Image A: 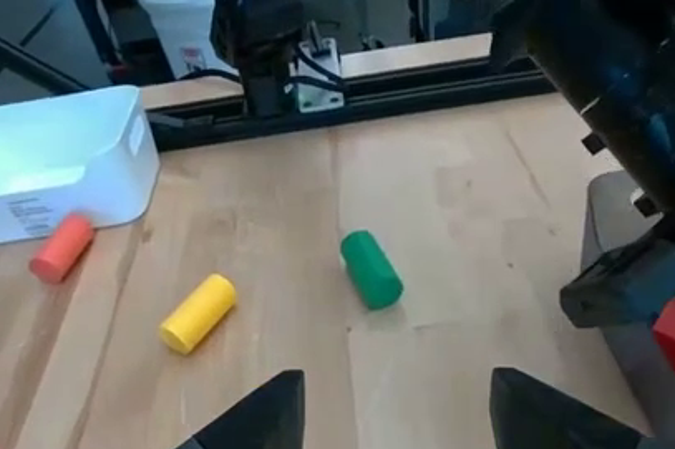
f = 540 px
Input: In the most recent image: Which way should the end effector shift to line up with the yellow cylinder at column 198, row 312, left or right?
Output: Compared with the jaws, the yellow cylinder at column 198, row 312 is off to the left.
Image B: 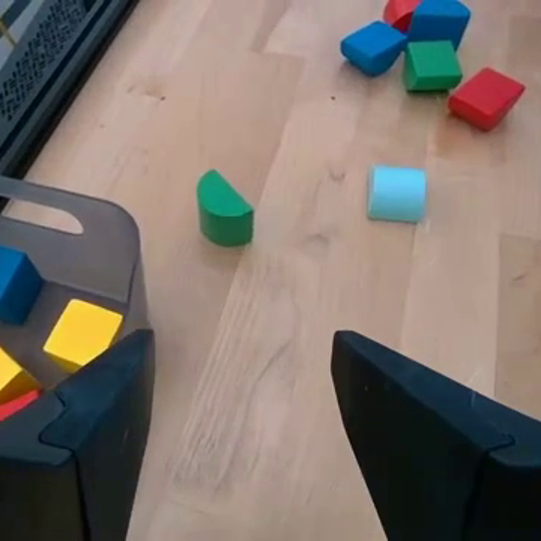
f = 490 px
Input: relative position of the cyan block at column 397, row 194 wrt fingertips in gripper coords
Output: The arm brings its fingertips to the cyan block at column 397, row 194 by translating the gripper 10.4 cm to the right, 0.3 cm up and 18.5 cm forward.
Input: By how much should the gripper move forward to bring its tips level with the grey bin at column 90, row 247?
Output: For the fingertips to be even with the grey bin at column 90, row 247, the arm must advance 13.5 cm.
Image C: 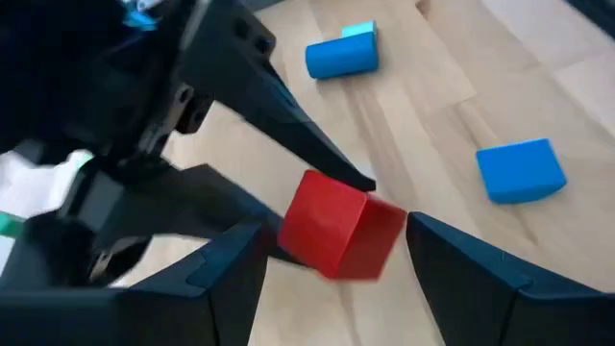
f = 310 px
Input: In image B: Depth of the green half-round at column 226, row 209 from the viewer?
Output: The green half-round at column 226, row 209 has a depth from the camera of 26.8 cm.
